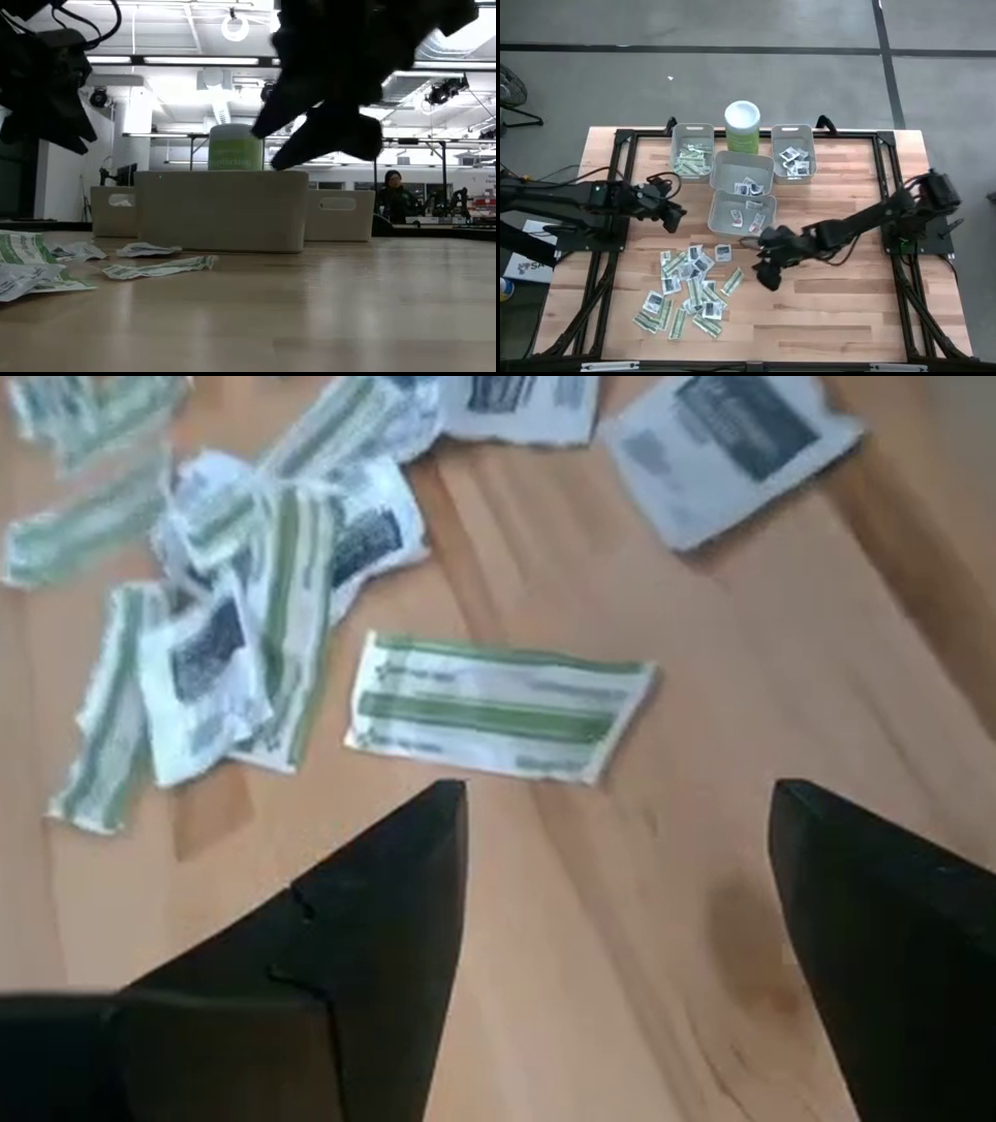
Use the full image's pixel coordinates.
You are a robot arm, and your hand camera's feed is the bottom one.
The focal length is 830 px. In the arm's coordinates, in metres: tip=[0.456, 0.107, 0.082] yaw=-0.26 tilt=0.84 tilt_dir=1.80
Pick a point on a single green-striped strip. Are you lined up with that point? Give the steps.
Single green-striped strip: pixel (498, 715)
Where the gripper would land, going straight down: (779, 875)
Offset right in the image ≈ -0.067 m
Offset up in the image ≈ 0.043 m
Image right, in the arm's axes = (cos(yaw), sin(yaw)) = (cos(-0.26), sin(-0.26)) = (0.966, -0.257)
Image up, in the arm's axes = (-sin(yaw), cos(yaw)) = (0.257, 0.966)
Move = offset right * image right + offset up * image up = -0.067 * (0.966, -0.257) + 0.043 * (0.257, 0.966) = (-0.054, 0.059) m
Target = tip + move = (0.456, 0.107) + (-0.054, 0.059) = (0.402, 0.166) m
Distance to move = sqrt((-0.054)^2 + 0.059^2) = 0.080 m
Lined up (within 0.02 m)? 0.080 >= 0.02, so no
